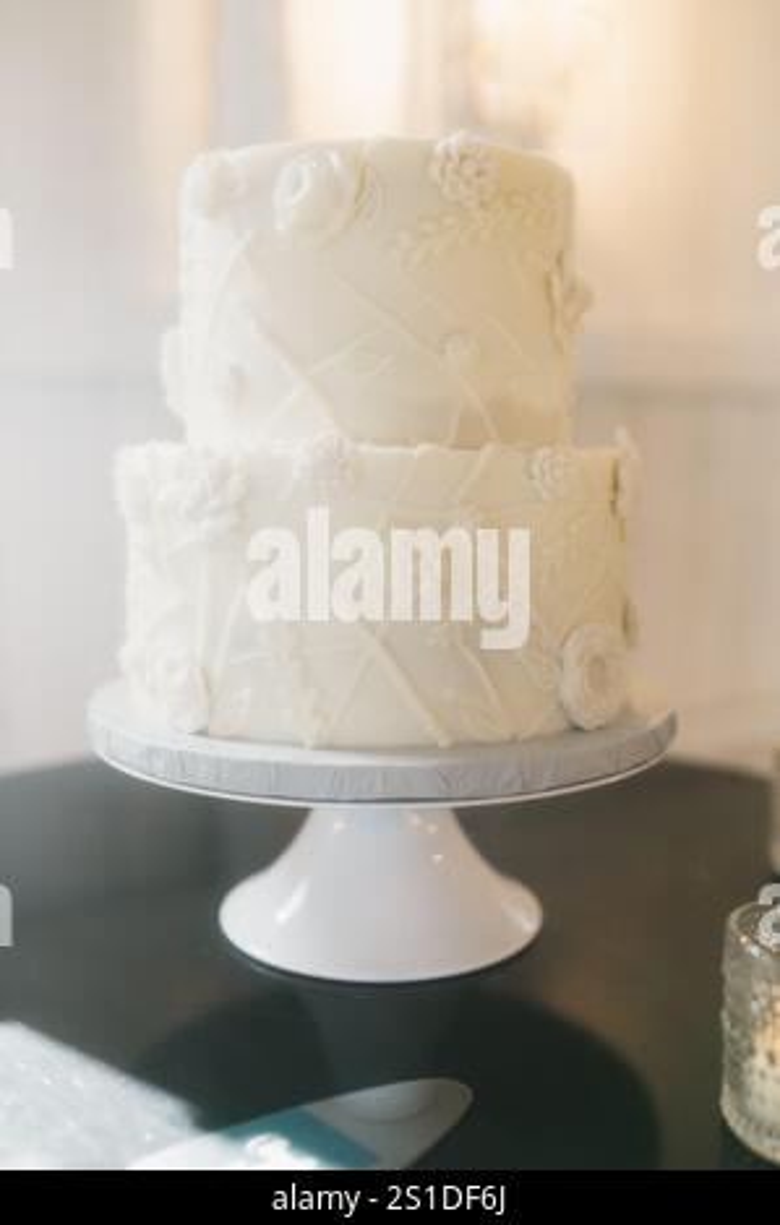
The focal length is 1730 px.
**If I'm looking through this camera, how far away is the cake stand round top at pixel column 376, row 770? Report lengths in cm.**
69.3

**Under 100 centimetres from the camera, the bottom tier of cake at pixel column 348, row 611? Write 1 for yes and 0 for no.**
1

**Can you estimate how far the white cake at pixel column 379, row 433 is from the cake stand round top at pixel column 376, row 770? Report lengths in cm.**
14.8

